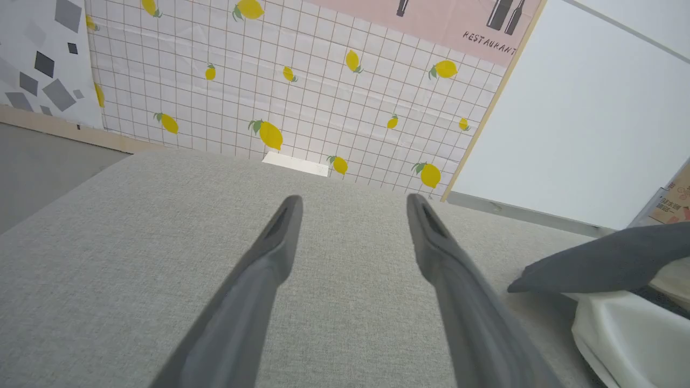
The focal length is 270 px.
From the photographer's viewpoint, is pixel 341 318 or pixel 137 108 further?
pixel 137 108

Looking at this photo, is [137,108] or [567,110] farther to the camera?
[567,110]

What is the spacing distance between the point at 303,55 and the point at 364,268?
722 mm

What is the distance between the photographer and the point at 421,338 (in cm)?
22.1

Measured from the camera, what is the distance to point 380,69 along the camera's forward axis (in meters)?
0.816

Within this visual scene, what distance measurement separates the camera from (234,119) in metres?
0.899

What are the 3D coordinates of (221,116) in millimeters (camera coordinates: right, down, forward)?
(-407, -228, 893)

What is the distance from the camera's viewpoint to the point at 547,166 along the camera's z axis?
46.43 inches

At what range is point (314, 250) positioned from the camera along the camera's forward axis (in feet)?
0.915

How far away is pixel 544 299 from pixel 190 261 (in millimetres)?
382

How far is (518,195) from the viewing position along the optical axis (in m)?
1.256

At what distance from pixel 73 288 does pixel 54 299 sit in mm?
13

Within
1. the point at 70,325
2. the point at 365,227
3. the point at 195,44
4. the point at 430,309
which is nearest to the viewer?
the point at 70,325

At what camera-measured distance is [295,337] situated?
198mm

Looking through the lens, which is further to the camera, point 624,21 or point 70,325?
point 624,21

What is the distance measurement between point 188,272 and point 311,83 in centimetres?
72.8

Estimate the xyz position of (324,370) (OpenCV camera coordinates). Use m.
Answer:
(-0.012, 0.131, 0.182)

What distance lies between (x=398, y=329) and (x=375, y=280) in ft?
0.167

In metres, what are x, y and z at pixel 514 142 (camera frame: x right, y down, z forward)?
(0.736, -0.178, 1.124)

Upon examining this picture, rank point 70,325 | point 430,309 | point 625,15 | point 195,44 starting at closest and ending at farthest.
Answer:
point 70,325, point 430,309, point 195,44, point 625,15

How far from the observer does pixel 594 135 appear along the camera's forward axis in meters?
1.104

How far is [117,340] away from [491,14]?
3.291 ft

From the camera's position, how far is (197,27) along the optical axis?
76.0 cm
